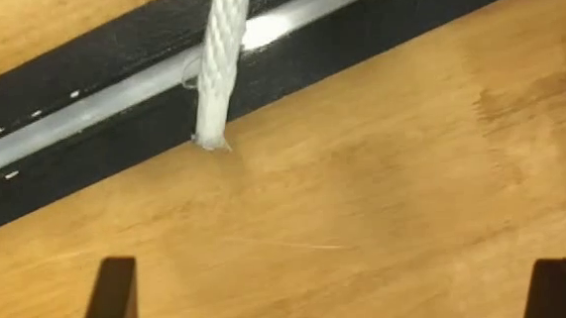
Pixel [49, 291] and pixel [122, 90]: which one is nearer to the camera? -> pixel [122, 90]
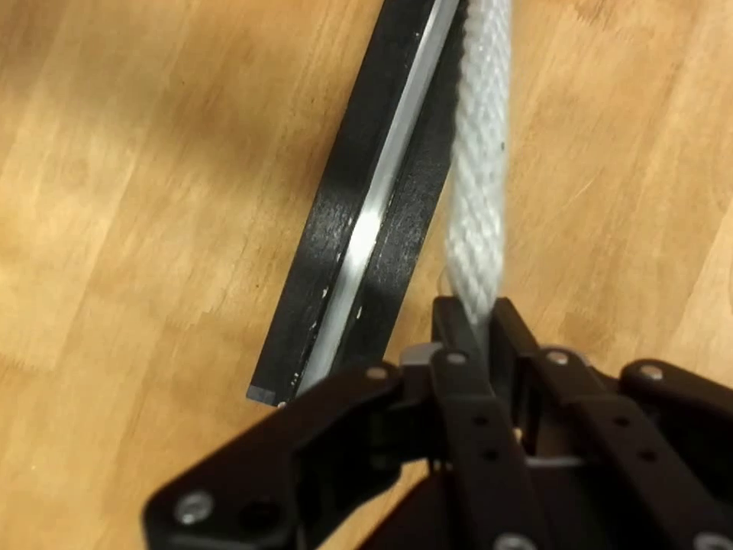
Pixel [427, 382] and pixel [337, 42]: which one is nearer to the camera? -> pixel [427, 382]
